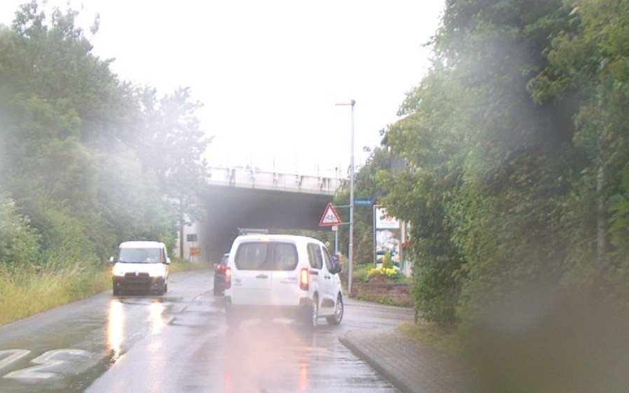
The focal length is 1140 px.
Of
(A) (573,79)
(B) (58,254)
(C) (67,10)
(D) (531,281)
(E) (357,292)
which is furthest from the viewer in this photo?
(C) (67,10)

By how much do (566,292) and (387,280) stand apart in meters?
26.8

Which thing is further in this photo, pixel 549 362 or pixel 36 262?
pixel 36 262

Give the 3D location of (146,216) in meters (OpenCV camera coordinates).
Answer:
(-11.47, 1.32, 77.29)

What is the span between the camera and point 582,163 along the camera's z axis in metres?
11.8

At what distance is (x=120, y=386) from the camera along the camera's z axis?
12.6 meters

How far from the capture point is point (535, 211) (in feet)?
41.9

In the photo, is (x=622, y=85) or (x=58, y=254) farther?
(x=58, y=254)

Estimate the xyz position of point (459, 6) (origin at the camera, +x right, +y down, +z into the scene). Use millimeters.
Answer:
(1444, -1815, 11562)

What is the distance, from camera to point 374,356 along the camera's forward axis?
15.8 metres

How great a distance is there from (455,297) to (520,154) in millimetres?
5697

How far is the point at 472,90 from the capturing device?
1166cm

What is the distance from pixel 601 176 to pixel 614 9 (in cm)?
208

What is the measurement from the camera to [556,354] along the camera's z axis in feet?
36.5

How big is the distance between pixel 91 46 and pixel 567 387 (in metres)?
50.1

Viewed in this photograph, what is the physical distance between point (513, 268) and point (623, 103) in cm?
415

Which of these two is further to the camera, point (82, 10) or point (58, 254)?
point (82, 10)

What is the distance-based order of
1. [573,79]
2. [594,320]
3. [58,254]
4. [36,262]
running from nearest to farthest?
1. [594,320]
2. [573,79]
3. [36,262]
4. [58,254]

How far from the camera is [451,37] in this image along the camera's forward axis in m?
11.1

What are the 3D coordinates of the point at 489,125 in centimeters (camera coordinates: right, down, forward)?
(198, -76, 1304)

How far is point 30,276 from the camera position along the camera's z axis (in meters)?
29.3

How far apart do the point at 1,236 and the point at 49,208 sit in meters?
9.19

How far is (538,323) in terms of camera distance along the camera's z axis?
12.4 meters
